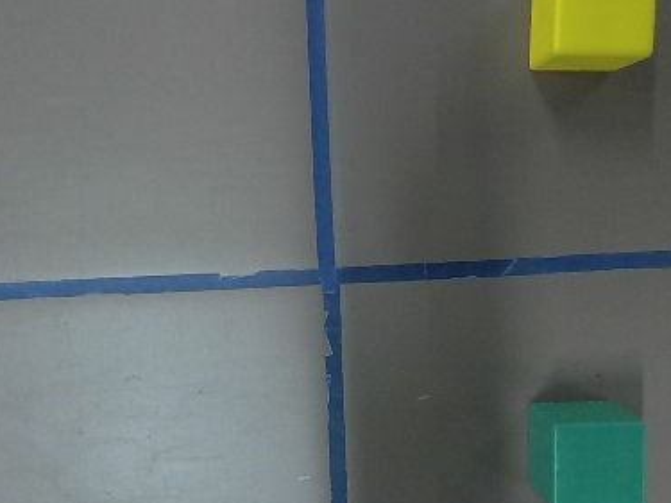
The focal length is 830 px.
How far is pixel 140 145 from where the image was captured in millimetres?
471

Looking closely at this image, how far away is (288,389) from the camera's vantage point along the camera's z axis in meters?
0.483

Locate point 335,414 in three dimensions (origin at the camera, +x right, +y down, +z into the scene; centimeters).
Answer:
(0.0, 9.6, 48.5)

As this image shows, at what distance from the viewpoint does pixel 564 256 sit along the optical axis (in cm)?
48.6

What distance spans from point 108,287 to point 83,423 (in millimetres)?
83

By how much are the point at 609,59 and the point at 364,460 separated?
259 millimetres

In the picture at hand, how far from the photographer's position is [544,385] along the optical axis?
490 mm

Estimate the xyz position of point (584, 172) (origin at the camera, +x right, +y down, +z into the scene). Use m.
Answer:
(0.141, -0.044, 0.483)

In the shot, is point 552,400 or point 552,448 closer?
point 552,448

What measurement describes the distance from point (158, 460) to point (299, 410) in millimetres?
90

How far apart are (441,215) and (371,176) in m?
0.046

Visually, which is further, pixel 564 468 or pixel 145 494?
pixel 145 494

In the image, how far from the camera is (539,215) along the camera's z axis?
0.484 meters

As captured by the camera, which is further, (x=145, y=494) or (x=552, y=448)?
(x=145, y=494)

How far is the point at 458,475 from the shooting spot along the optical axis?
49.1cm

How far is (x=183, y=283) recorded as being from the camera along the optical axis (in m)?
0.477

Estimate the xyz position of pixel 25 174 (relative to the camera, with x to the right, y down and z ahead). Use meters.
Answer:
(-0.178, -0.044, 0.469)

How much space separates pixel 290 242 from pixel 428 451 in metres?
0.149

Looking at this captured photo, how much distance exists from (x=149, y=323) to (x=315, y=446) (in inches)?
4.82

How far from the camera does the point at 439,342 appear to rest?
485mm

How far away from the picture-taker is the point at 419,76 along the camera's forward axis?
47.6 centimetres
